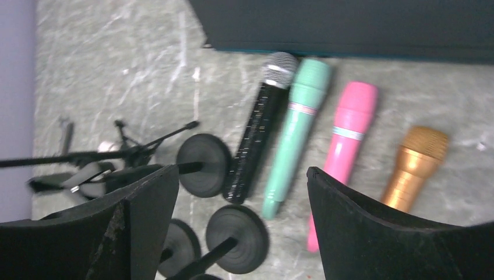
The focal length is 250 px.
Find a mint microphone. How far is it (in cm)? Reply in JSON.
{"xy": [311, 81], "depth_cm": 32.6}
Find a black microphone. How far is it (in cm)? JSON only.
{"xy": [280, 66], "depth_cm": 33.8}
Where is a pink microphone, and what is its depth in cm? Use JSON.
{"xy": [355, 108], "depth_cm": 30.6}
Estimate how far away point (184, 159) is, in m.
0.439
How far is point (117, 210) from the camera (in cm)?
8.2
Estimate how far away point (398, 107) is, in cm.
32.5
